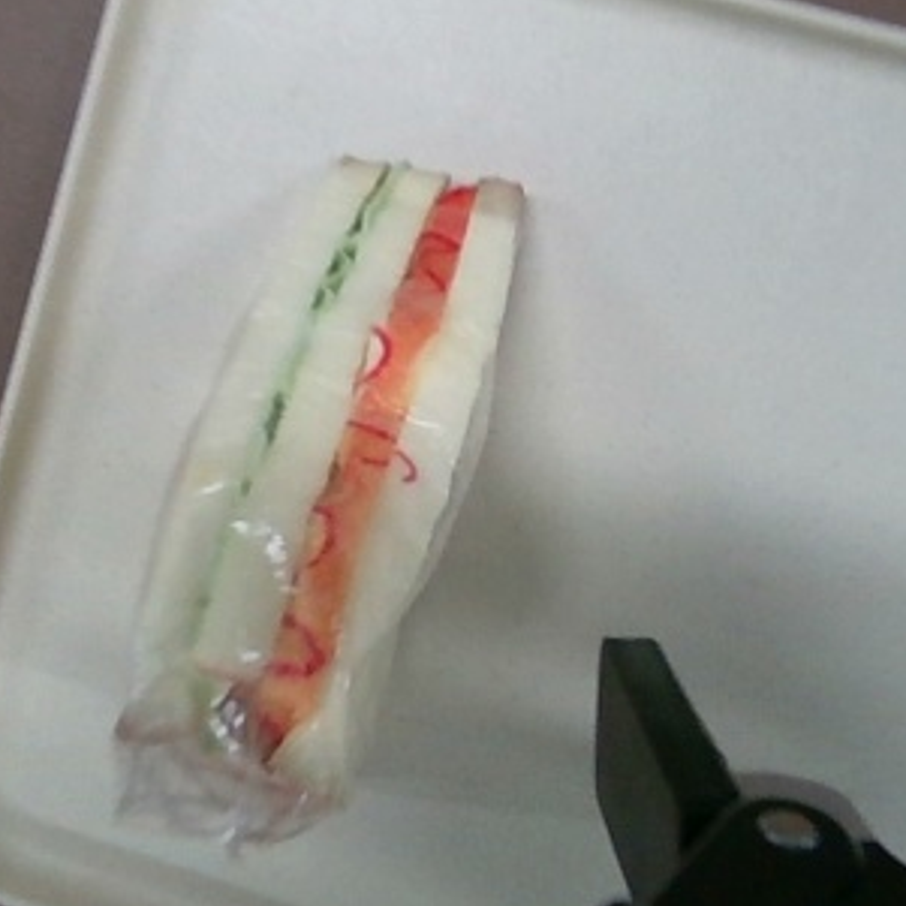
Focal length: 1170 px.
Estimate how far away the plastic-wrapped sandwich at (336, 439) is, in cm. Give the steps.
Actual size ≈ 14.7 cm
Edge pixels: (188, 829), (437, 177)
Size in the image = √((437 - 188)² + (829 - 177)²) = 698 px
Distance = focal length × actual size / size in the image = 1170 × 14.7 / 698 = 24.6 cm
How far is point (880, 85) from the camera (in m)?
0.271
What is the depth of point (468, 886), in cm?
28.8
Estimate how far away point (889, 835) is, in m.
0.275
